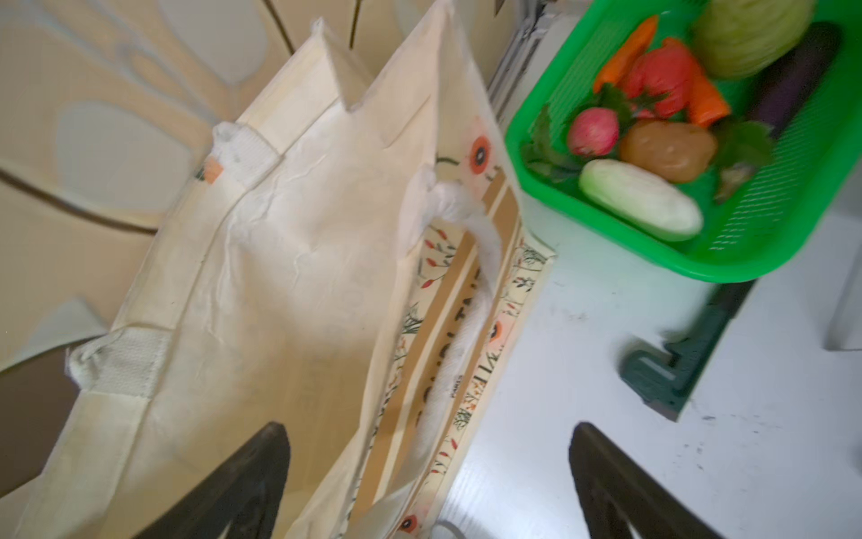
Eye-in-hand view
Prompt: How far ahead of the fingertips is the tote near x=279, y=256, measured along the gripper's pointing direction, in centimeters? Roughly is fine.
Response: 17 cm

